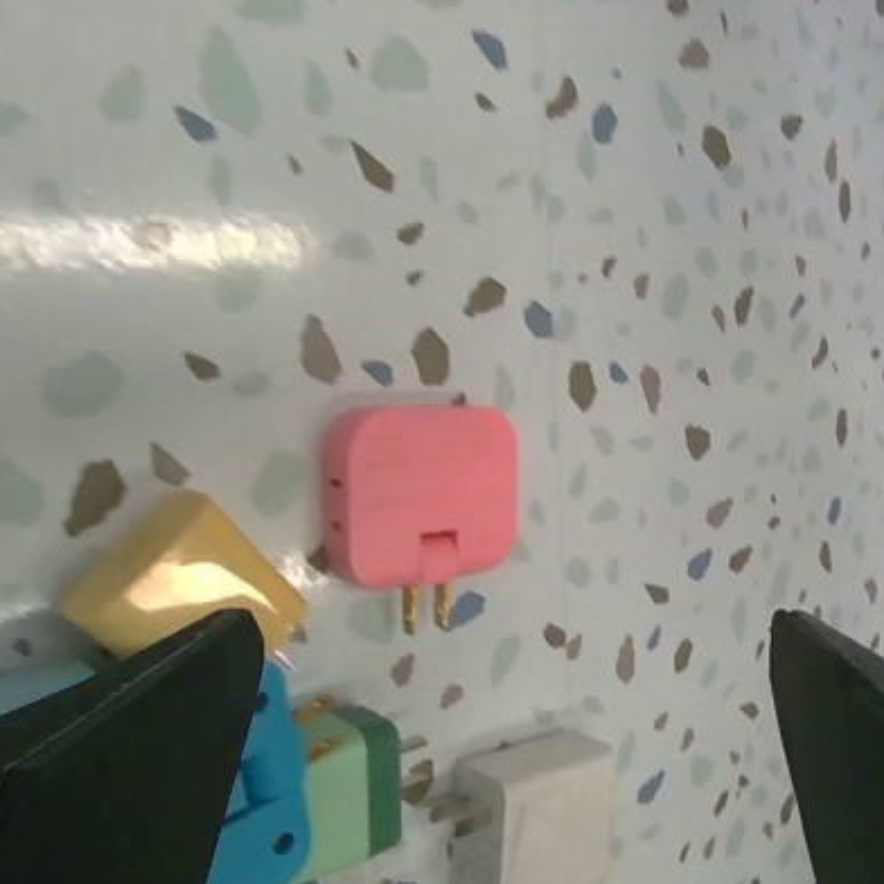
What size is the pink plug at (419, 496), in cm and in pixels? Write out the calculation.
True span: about 5.8 cm
Opposite edges: (419, 404), (419, 589)
Apparent span = 589 - 404 = 185 px
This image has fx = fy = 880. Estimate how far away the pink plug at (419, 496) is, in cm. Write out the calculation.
Depth = focal length * true span / apparent span = 880 * 5.8 / 185 = 27.6 cm
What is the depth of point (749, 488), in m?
0.425
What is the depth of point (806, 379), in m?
0.450
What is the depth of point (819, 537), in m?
0.476
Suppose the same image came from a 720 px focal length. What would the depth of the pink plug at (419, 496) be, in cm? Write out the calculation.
Depth = focal length * true span / apparent span = 720 * 5.8 / 185 = 22.6 cm
